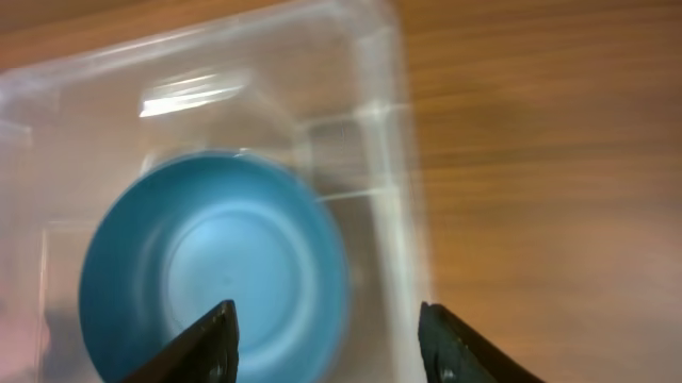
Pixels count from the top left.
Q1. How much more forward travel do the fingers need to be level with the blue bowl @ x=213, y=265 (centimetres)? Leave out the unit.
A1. 18.4

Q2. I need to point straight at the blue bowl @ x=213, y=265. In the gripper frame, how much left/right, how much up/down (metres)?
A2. left 0.114 and down 0.121

